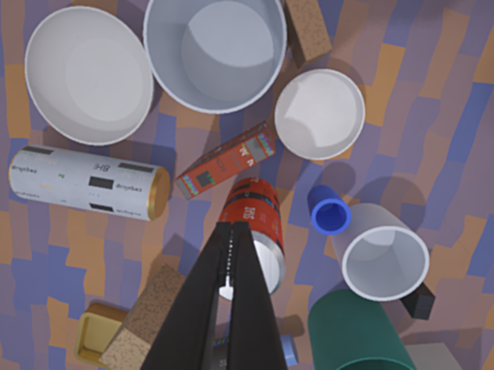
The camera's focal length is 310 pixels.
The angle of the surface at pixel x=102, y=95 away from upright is 90 deg.
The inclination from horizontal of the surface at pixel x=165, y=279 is 90 deg.
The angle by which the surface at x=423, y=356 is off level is 90 deg.
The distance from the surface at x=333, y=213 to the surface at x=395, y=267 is 0.079 m.
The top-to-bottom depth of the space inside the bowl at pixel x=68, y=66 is 0.026 m.
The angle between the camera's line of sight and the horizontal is 73 deg.
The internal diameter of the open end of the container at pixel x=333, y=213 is 0.027 m.
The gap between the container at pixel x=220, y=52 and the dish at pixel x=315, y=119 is 0.014 m.
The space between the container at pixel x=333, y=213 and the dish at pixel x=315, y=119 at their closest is 0.030 m.
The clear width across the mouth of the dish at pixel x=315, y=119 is 0.075 m.
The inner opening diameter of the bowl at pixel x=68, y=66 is 0.110 m.
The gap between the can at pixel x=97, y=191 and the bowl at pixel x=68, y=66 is 0.011 m.
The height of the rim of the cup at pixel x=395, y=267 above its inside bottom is 0.060 m.
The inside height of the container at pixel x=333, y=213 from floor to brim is 0.044 m.
